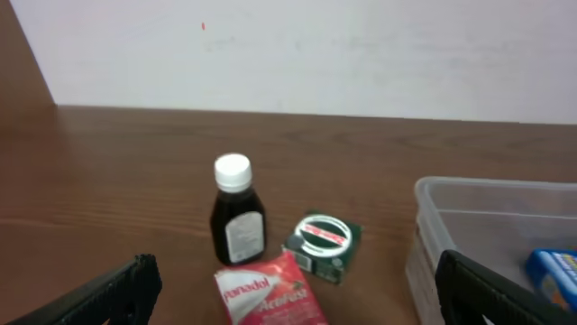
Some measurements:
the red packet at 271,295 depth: 22.7 centimetres
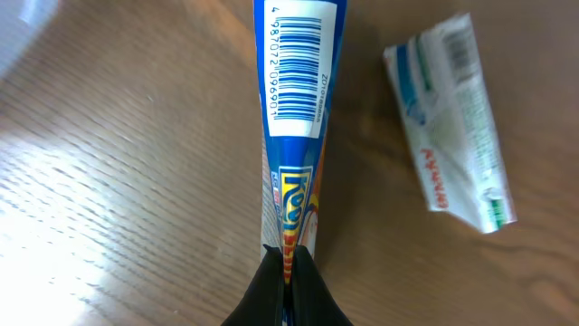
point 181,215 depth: 17.7 centimetres
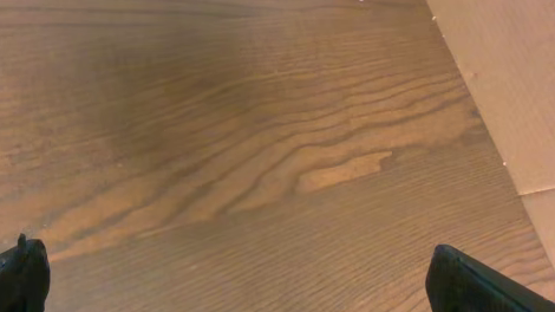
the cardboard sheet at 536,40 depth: 43.8 centimetres
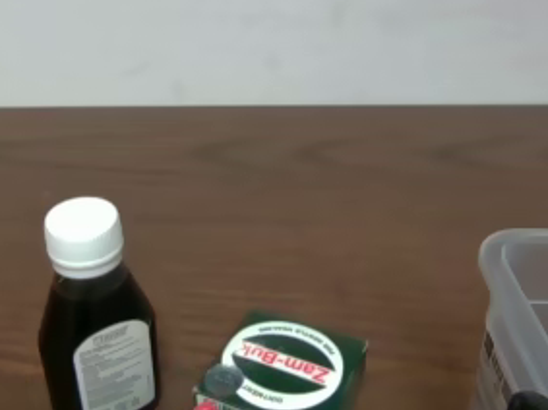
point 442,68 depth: 60.5 centimetres
